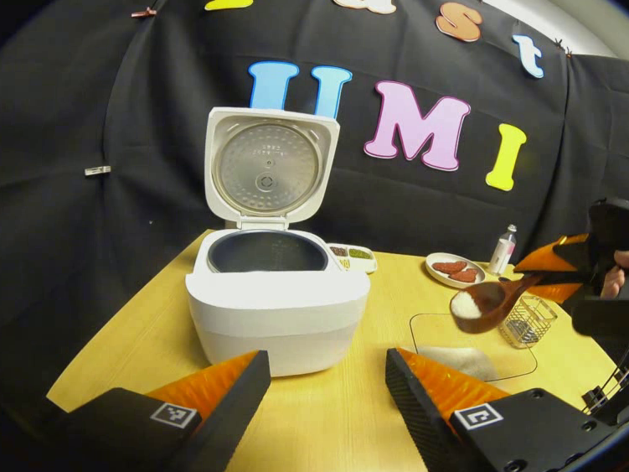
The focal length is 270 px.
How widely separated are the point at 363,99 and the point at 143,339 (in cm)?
91.3

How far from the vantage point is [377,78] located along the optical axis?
70.9cm

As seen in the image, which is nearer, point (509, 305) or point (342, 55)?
point (509, 305)

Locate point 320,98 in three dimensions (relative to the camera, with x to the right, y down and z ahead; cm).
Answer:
(1.5, -49.4, 74.7)

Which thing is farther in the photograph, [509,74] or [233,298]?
[509,74]

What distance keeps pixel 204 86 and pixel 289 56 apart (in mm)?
305

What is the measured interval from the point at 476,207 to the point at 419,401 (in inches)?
40.37

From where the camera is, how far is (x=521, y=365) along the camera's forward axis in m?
0.341

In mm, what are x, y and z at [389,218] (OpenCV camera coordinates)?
(268, -71, 925)

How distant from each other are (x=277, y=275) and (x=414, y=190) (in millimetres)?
724

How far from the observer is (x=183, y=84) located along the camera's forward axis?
696 mm

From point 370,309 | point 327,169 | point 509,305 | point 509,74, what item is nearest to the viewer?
point 509,305

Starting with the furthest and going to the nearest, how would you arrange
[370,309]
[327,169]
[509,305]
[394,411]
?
[370,309], [327,169], [394,411], [509,305]

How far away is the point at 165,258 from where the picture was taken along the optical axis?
3.078 feet

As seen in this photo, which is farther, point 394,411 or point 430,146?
point 430,146

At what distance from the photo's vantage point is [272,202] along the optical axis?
52.9 centimetres

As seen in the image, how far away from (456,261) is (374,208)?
1.172 ft

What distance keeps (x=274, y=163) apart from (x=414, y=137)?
0.558 meters

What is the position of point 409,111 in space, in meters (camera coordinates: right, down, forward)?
(0.308, -0.465, 0.753)

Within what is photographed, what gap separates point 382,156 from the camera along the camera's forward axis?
0.832 meters

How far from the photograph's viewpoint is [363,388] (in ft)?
1.116

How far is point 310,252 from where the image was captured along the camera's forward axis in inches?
20.10

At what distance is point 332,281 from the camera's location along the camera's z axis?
32.3 cm
